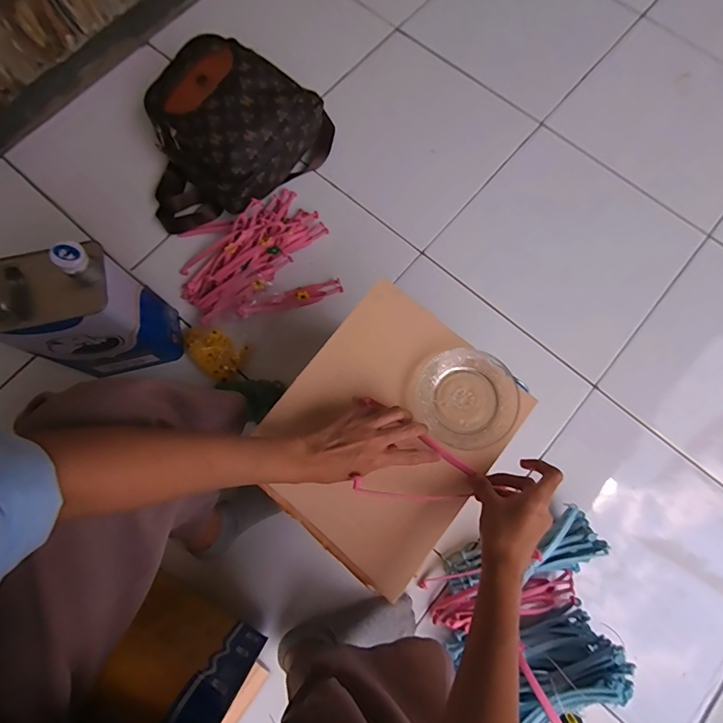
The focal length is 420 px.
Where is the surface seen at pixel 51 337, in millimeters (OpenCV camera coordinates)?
(-409, -32, 557)

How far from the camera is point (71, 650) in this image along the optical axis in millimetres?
358

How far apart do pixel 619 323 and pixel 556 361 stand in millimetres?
208

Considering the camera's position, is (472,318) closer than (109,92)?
Yes

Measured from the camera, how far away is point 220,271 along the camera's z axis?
2.444 feet

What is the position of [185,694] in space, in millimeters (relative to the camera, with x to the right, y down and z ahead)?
(-180, 339, 430)

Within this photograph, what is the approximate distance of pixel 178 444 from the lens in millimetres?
325

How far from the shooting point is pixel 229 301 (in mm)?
746

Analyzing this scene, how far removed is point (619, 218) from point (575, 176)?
120mm

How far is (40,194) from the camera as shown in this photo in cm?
86.9

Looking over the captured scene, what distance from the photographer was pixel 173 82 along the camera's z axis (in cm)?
73.5

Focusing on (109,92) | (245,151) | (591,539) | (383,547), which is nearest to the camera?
(383,547)

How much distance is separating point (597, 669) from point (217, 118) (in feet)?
3.227

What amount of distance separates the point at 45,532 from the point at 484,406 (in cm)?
41.0

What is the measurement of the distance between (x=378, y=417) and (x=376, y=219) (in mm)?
489

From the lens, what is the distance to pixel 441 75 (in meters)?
0.921

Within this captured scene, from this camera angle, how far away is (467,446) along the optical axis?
0.473 m

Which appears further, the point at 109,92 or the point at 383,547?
the point at 109,92

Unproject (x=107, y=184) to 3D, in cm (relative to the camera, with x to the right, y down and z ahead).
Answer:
(-56.1, -39.0, 93.2)

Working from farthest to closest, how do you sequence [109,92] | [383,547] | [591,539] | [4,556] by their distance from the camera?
[109,92] > [591,539] > [383,547] > [4,556]

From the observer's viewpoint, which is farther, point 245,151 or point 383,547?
point 245,151

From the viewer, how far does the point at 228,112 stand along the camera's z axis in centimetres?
70.4

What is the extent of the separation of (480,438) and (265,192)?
0.589 meters
